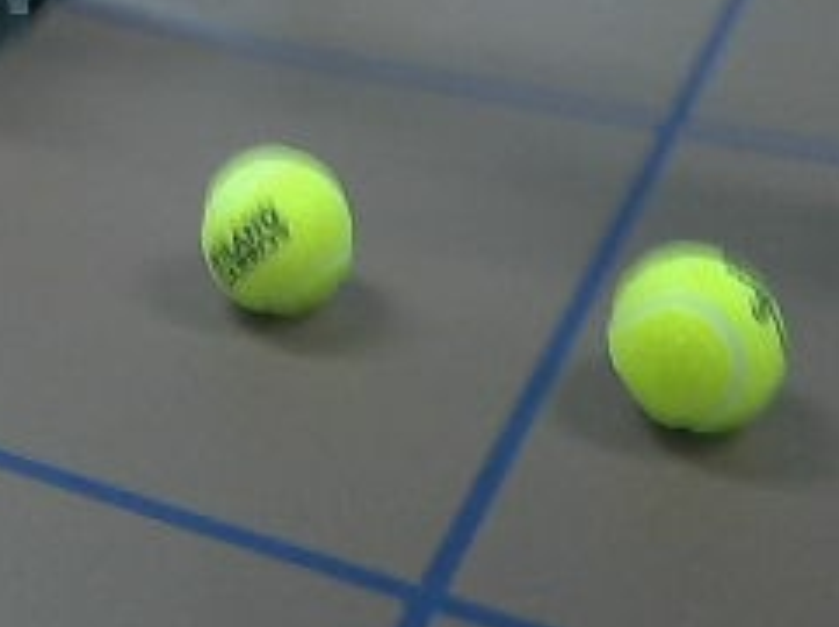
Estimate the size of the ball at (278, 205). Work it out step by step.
Actual size ≈ 7.7 cm
Endpoints: (278, 144), (278, 315)
Size in pixels = 315 - 144 = 171 px
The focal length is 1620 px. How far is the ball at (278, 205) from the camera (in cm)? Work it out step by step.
Depth = focal length · actual size / size in pixels = 1620 · 7.7 / 171 = 72.9 cm
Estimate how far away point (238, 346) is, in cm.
71.2
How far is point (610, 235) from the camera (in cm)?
78.8
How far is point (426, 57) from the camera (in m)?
0.971
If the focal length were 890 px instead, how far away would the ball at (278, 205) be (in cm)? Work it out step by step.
Depth = focal length · actual size / size in pixels = 890 · 7.7 / 171 = 40.1 cm
